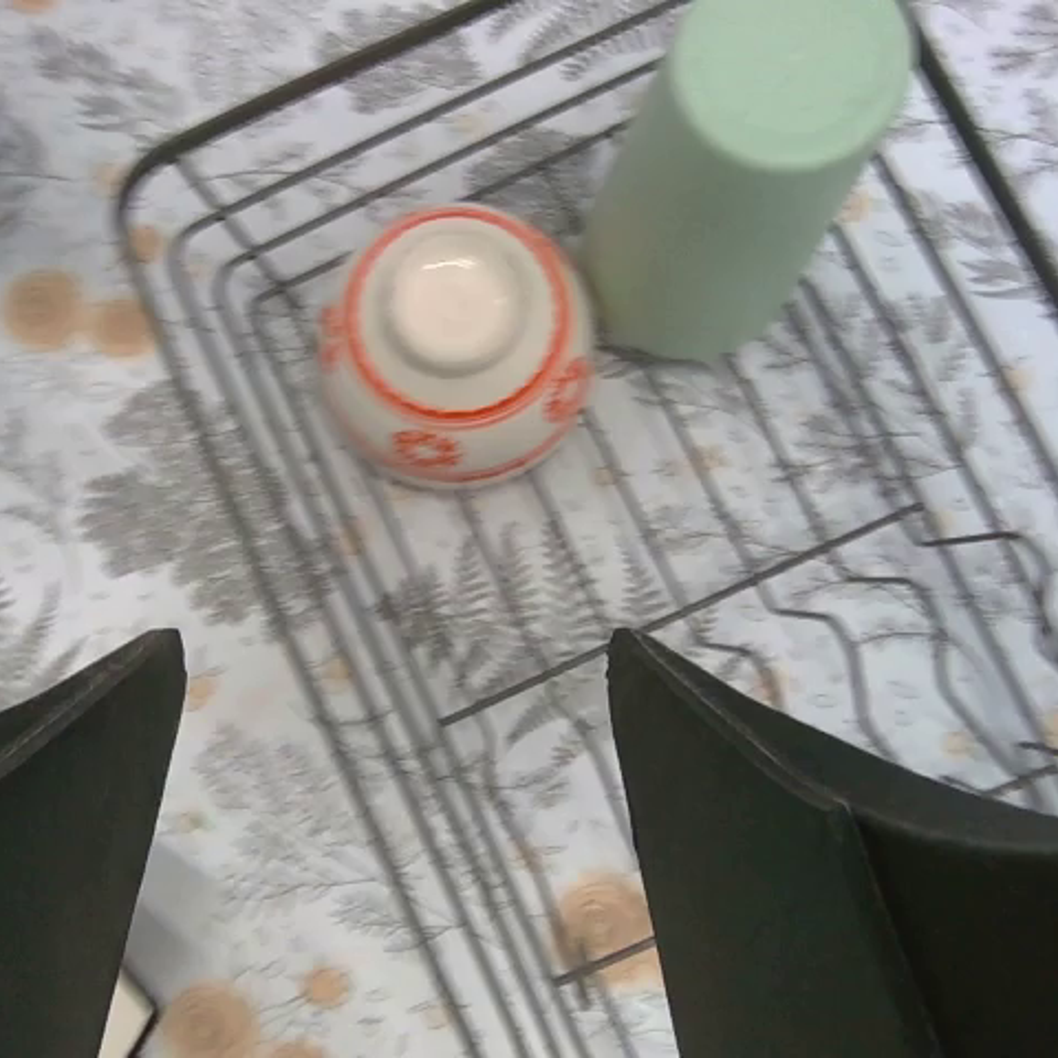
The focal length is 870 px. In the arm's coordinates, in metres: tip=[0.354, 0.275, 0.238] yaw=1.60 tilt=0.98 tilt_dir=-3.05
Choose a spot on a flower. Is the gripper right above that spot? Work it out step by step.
Flower: pixel (208, 1023)
Going straight down, the gripper lands at: (455, 639)
Gap right in the picture ≈ -0.106 m
Gap up in the picture ≈ -0.162 m
Picture right, in the arm's axes = (cos(yaw), sin(yaw)) = (cos(1.60), sin(1.60)) = (-0.029, 1.000)
Picture up, in the arm's axes = (-sin(yaw), cos(yaw)) = (-1.000, -0.029)
Move = gap right × picture right + gap up × picture up = -0.106 × (-0.029, 1.000) + (-0.162) × (-1.000, -0.029) = (0.165, -0.101) m
New position = tip + move = (0.354, 0.275) + (0.165, -0.101) = (0.519, 0.174) m
Distance to move = √(0.165² + (-0.101)²) = 0.193 m
Lined up (within 0.02 m)? 0.193 ≥ 0.02, so no
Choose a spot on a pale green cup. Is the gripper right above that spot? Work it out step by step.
Pale green cup: pixel (765, 111)
Going straight down, the gripper lands at: (455, 639)
Gap right in the picture ≈ 0.088 m
Gap up in the picture ≈ 0.134 m
Picture right, in the arm's axes = (cos(yaw), sin(yaw)) = (cos(1.60), sin(1.60)) = (-0.029, 1.000)
Picture up, in the arm's axes = (-sin(yaw), cos(yaw)) = (-1.000, -0.029)
Move = gap right × picture right + gap up × picture up = 0.088 × (-0.029, 1.000) + 0.134 × (-1.000, -0.029) = (-0.137, 0.084) m
New position = tip + move = (0.354, 0.275) + (-0.137, 0.084) = (0.217, 0.359) m
Distance to move = √((-0.137)² + 0.084²) = 0.161 m
Lined up (within 0.02 m)? 0.161 ≥ 0.02, so no
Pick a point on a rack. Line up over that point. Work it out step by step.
Rack: pixel (845, 516)
Going straight down, the gripper lands at: (455, 639)
Gap right in the picture ≈ 0.164 m
Gap up in the picture ≈ 0.050 m
Picture right, in the arm's axes = (cos(yaw), sin(yaw)) = (cos(1.60), sin(1.60)) = (-0.029, 1.000)
Picture up, in the arm's axes = (-sin(yaw), cos(yaw)) = (-1.000, -0.029)
Move = gap right × picture right + gap up × picture up = 0.164 × (-0.029, 1.000) + 0.050 × (-1.000, -0.029) = (-0.055, 0.163) m
New position = tip + move = (0.354, 0.275) + (-0.055, 0.163) = (0.299, 0.438) m
Distance to move = √((-0.055)² + 0.163²) = 0.172 m
Lined up before the move (within 0.02 m)? 0.172 ≥ 0.02, so no
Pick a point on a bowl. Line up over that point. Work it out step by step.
Bowl: pixel (457, 320)
Going straight down, the gripper lands at: (455, 639)
Gap right in the picture ≈ 0.006 m
Gap up in the picture ≈ 0.108 m
Picture right, in the arm's axes = (cos(yaw), sin(yaw)) = (cos(1.60), sin(1.60)) = (-0.029, 1.000)
Picture up, in the arm's axes = (-sin(yaw), cos(yaw)) = (-1.000, -0.029)
Move = gap right × picture right + gap up × picture up = 0.006 × (-0.029, 1.000) + 0.108 × (-1.000, -0.029) = (-0.108, 0.003) m
New position = tip + move = (0.354, 0.275) + (-0.108, 0.003) = (0.246, 0.278) m
Distance to move = √((-0.108)² + 0.003²) = 0.108 m
Lined up before the move (within 0.02 m)? 0.108 ≥ 0.02, so no
